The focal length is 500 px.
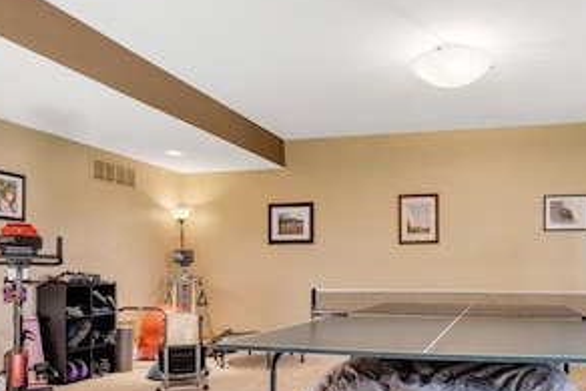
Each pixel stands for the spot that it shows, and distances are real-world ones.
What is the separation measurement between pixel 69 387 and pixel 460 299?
3.96 metres

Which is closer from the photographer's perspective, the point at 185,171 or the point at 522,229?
the point at 522,229

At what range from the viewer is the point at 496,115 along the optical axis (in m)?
5.19

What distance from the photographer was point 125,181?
6267 millimetres

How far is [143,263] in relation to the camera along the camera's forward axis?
640 cm

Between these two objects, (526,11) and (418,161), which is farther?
(418,161)

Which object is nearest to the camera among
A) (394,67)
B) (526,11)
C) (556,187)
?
(526,11)

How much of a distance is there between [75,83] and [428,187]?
3.62m

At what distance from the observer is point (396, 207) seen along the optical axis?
594 centimetres

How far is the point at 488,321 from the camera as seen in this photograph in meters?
2.54

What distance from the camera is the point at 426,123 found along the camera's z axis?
18.5 feet

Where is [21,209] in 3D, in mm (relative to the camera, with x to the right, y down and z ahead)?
(-2357, 195, 5140)

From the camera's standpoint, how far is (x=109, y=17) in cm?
371

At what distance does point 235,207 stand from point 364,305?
2.16m

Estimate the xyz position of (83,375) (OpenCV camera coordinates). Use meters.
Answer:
(-1.92, 1.76, 5.03)

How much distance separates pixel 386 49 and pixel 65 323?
3727mm

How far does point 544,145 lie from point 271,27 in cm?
344

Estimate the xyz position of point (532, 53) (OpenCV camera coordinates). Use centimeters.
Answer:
(182, -105, 368)

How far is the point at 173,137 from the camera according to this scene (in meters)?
5.35

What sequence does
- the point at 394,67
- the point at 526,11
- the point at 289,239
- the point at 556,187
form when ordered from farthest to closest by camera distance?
the point at 289,239, the point at 556,187, the point at 394,67, the point at 526,11

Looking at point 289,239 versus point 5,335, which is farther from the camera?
point 289,239

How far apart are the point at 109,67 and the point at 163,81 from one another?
61 cm

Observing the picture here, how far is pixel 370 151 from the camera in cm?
618
